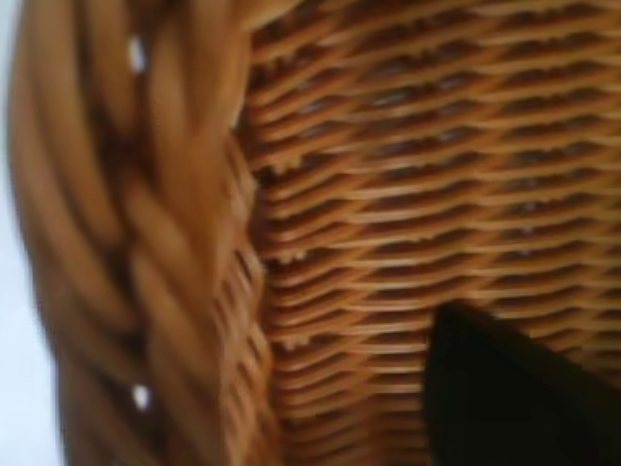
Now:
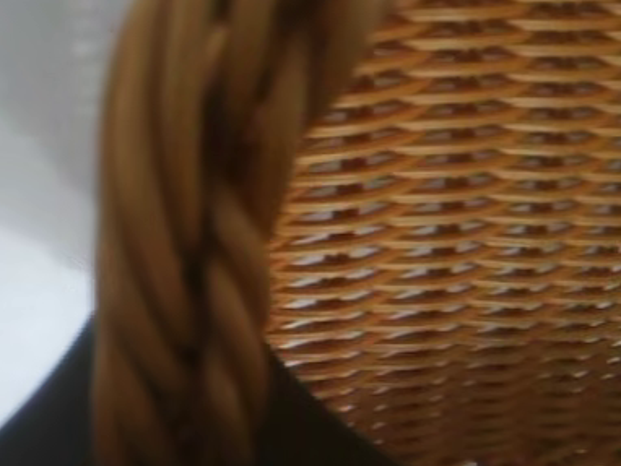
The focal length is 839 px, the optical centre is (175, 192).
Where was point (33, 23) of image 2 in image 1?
out of view
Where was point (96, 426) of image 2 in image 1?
on the gripper
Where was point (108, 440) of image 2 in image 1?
on the gripper
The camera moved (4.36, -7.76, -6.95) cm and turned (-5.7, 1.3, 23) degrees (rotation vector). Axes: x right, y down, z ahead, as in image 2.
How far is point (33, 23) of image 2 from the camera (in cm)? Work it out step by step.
Match in image 1: out of view, so can't triangulate
Estimated depth ≈ 19.9 cm
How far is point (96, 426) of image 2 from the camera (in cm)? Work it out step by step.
Match in image 1: it moves with the camera, so can't triangulate
Estimated depth ≈ 8.4 cm
